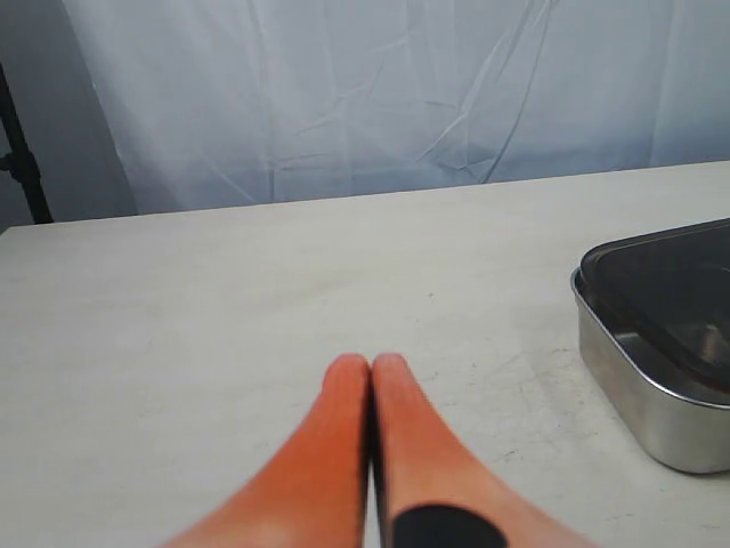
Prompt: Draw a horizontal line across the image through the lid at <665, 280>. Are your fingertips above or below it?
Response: below

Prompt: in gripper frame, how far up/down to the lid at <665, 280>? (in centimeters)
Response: 7.5 down

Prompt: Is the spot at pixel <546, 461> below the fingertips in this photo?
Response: yes

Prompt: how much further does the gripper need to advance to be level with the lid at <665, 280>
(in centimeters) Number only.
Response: 23.3

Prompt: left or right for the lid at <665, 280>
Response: right

